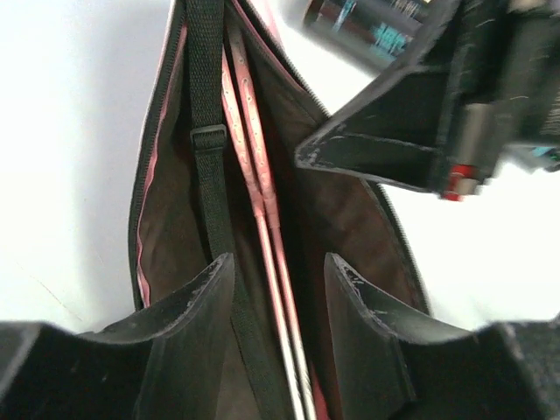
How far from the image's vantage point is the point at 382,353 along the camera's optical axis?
68 millimetres

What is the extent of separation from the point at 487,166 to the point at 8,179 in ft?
1.280

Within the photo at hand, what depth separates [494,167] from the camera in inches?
6.41

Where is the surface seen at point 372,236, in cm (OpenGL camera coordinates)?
(5.9, -1.6, -22.6)

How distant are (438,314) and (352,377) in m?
0.354

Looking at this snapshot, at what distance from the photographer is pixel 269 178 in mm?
255

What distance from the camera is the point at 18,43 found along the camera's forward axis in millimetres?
346

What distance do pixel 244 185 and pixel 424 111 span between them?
137 millimetres

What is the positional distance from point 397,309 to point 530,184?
49.9cm

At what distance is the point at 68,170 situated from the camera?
0.333m

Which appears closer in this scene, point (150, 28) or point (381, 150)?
point (381, 150)

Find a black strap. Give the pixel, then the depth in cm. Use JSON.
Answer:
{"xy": [206, 141], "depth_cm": 21.1}

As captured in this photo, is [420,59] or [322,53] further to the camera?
[322,53]

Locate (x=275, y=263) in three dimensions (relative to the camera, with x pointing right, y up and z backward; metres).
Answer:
(-0.007, -0.044, -0.296)

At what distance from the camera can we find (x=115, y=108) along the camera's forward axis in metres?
0.355

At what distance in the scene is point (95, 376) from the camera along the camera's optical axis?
47 millimetres

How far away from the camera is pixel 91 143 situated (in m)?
0.342

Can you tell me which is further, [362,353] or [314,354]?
[314,354]
